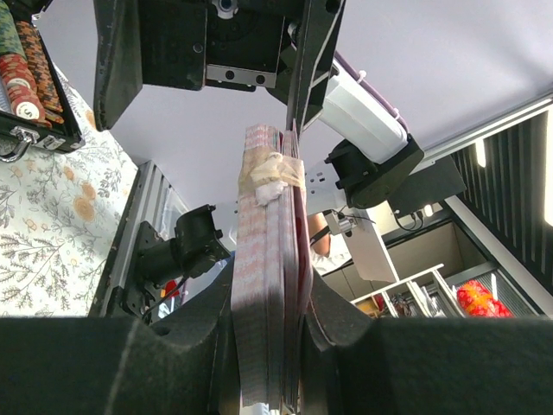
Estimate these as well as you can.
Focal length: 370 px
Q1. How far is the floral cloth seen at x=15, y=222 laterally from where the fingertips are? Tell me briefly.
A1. Maybe 28.5 centimetres left.

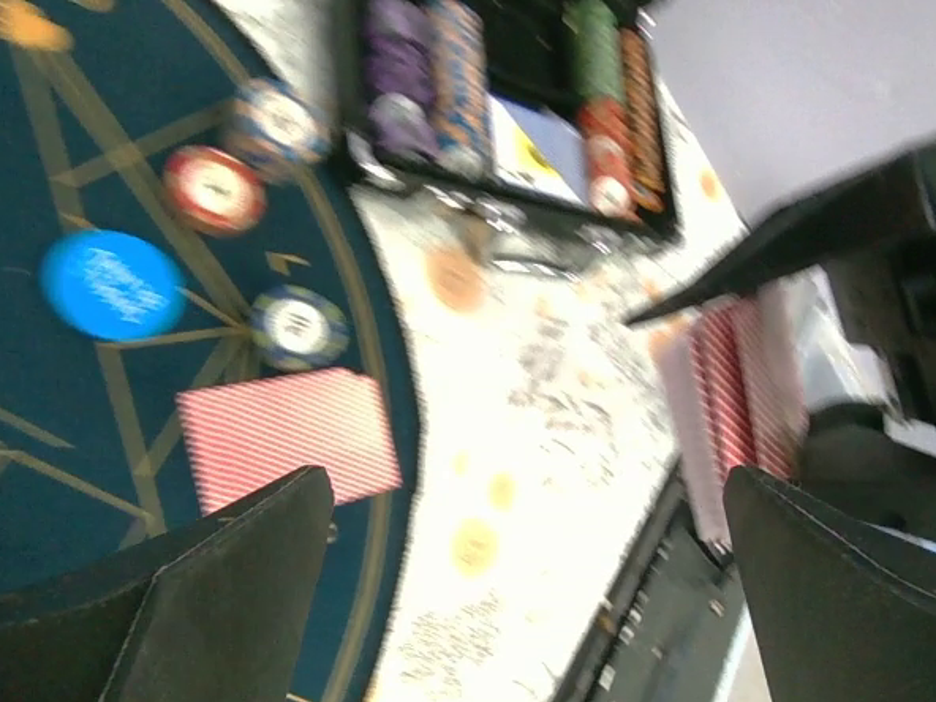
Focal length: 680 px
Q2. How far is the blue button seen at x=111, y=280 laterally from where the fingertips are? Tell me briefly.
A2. Maybe 18.9 centimetres left.

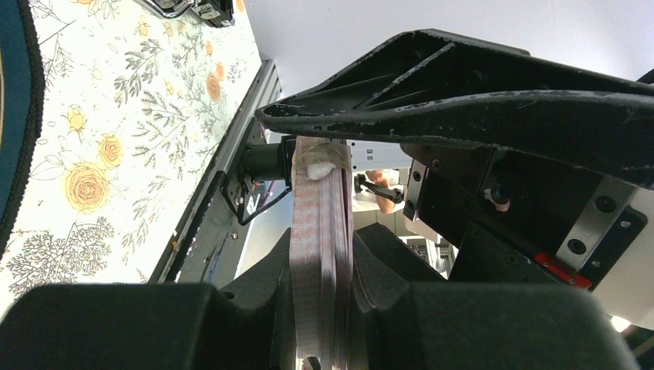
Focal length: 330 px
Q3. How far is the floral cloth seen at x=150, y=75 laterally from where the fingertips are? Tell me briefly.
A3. Maybe 18.5 centimetres left.

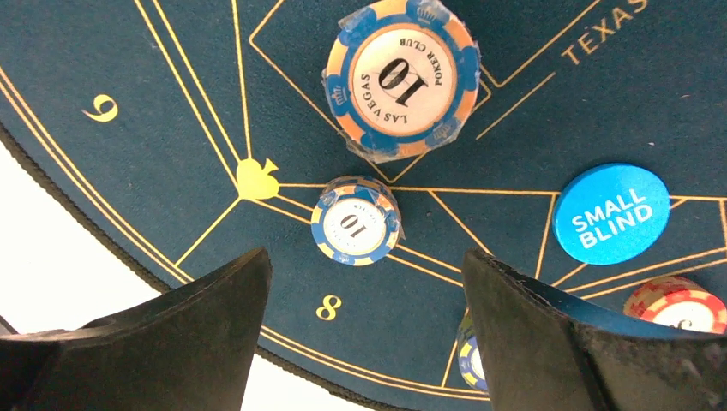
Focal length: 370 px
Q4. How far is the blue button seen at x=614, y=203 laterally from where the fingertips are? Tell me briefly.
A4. Maybe 11.4 centimetres right.

